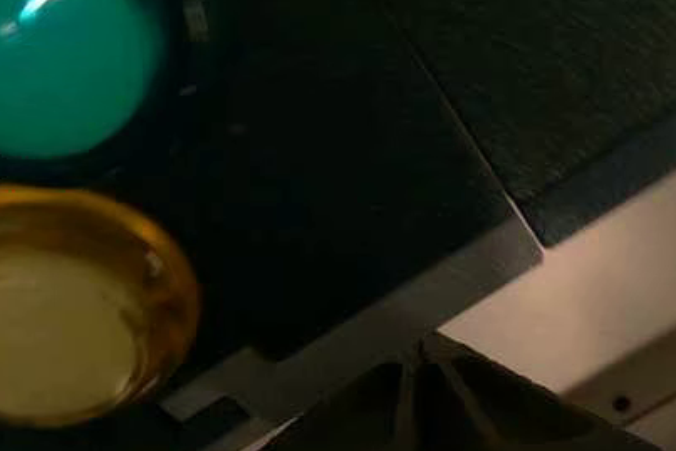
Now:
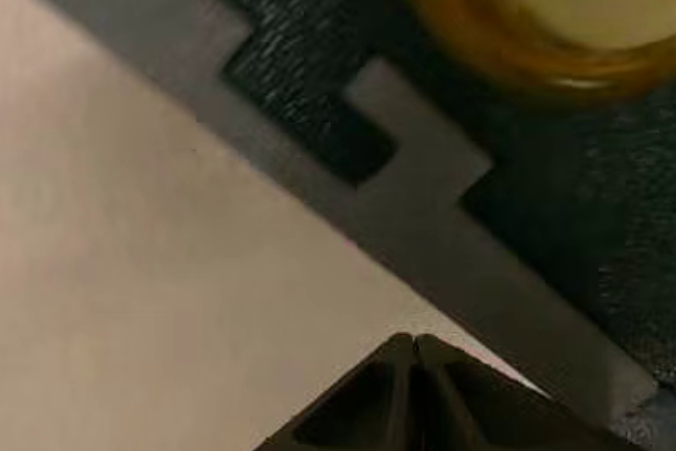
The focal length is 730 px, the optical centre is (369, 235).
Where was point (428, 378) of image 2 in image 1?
on the gripper
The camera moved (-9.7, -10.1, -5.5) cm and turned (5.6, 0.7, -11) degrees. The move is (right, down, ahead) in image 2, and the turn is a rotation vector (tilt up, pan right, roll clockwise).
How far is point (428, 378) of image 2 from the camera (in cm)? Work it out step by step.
Same point in image 1: it moves with the camera, so can't triangulate
Depth by eye ≈ 11.7 cm
